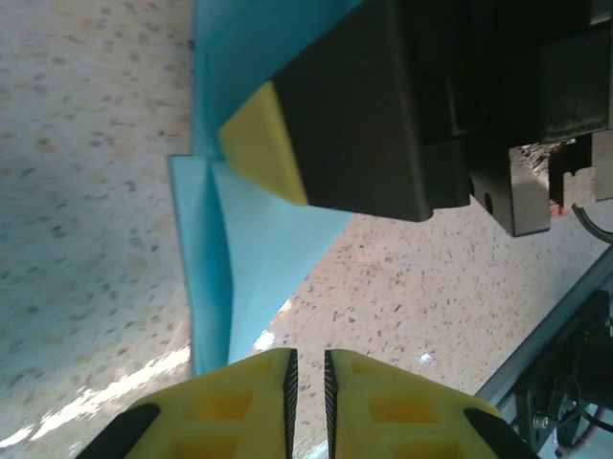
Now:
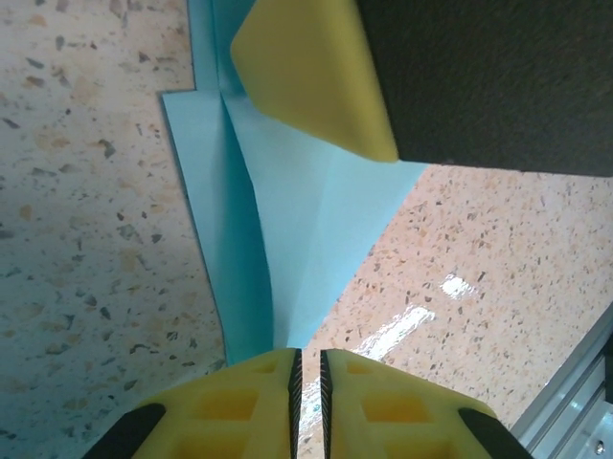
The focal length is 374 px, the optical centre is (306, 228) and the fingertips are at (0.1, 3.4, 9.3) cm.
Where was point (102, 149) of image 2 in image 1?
[128, 187]
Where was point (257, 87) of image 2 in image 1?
[234, 158]
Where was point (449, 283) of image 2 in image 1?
[370, 309]
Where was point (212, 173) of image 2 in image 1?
[196, 207]
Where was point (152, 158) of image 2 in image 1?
[159, 195]
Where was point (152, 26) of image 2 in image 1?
[169, 115]
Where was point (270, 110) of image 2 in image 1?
[241, 172]
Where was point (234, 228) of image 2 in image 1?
[208, 247]
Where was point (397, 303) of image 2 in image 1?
[326, 319]
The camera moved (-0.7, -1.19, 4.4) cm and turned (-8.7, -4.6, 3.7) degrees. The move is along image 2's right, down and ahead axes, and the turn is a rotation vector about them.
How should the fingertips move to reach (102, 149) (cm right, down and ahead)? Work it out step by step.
In image 1: (128, 187)
Lens distortion: small
With the camera's turn undone = (128, 187) rotated by (8.7, 4.6, -3.7) degrees = (155, 141)
Disparity in x = 155 − 102 = 53 px
Pixels from centre = 155 − 306 = -151 px
Depth = (focal length × move right − pixels from centre × move ahead) ÷ disparity = (374 × (-0.7) − (-151) × 4.4) ÷ 53 = (-261.8 − (-664.4)) ÷ 53 = 402.6 ÷ 53 = 7.6 cm
Right of the camera = (x − centre x) × depth ÷ focal length = (102 − 306) × 7.6 ÷ 374 = -4.1 cm
Down from the camera = (y − centre y) × depth ÷ focal length = (149 − 228) × 7.6 ÷ 374 = -1.6 cm
Offset = (right, down, depth) − fingertips = (-4.1, -1.6, 7.6) − (0.1, 3.4, 9.3) = (-4.2, -5.0, -1.7) cm
Between the fingers? no
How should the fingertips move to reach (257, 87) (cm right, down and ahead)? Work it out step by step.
In image 1: (234, 158)
Lens distortion: small
With the camera's turn undone = (234, 158) rotated by (8.7, 4.6, -3.7) degrees = (256, 102)
Disparity in y = 102 − 87 = 15 px
Pixels from centre = 102 − 228 = -126 px
Depth = (focal length × move down − pixels from centre × move ahead) ÷ disparity = (374 × (-1.19) − (-126) × 4.4) ÷ 15 = (-445.06 − (-554.4)) ÷ 15 = 109.34 ÷ 15 = 7.3 cm
Right of the camera = (x − centre x) × depth ÷ focal length = (257 − 306) × 7.3 ÷ 374 = -1.0 cm
Down from the camera = (y − centre y) × depth ÷ focal length = (87 − 228) × 7.3 ÷ 374 = -2.8 cm
Offset = (right, down, depth) − fingertips = (-1.0, -2.8, 7.3) − (0.1, 3.4, 9.3) = (-1.1, -6.2, -2.0) cm
Between the fingers? no
